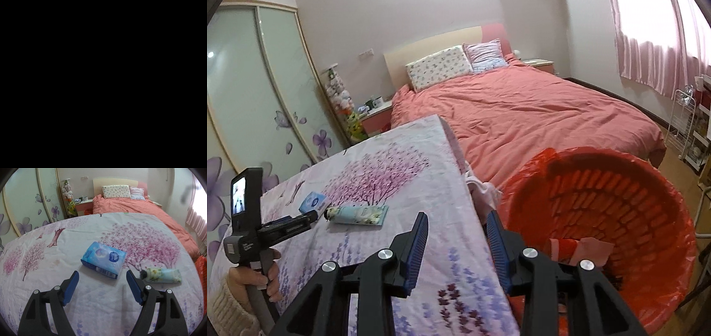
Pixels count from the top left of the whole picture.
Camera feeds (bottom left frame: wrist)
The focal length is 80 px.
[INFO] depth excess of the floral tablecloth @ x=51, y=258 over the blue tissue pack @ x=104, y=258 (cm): 3.1
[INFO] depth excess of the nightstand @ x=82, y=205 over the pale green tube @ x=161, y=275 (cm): 143.1
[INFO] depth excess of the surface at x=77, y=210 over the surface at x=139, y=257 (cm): 145.1
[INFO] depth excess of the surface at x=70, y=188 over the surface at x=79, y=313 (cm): 121.6
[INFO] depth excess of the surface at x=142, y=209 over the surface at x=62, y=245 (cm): 85.8
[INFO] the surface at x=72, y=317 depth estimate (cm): 8.7
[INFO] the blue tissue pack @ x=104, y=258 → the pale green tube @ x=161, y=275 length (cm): 10.8
